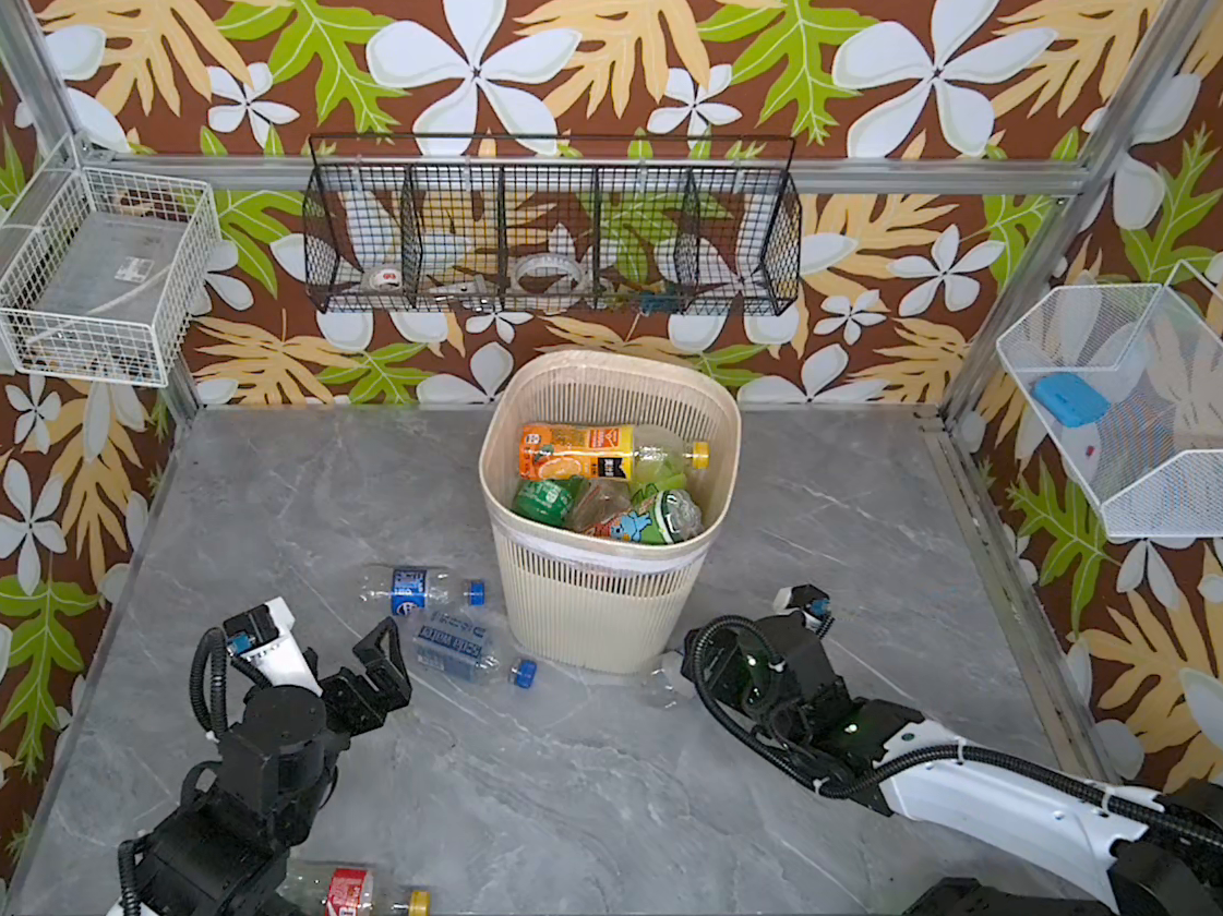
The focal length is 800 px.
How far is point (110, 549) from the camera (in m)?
1.056
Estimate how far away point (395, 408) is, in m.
1.257
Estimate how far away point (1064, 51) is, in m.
0.852
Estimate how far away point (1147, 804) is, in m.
0.470
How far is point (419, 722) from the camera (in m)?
0.921
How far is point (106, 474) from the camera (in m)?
1.043
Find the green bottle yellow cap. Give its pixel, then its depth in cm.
(547, 499), 89.2 cm
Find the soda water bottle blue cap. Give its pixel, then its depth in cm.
(455, 645), 92.0 cm
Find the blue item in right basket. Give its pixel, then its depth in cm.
(1076, 402), 87.5 cm
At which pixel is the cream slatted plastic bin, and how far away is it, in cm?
(592, 621), 93.7 cm
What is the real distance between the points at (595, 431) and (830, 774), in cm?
40.1
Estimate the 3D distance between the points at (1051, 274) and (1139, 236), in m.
0.155
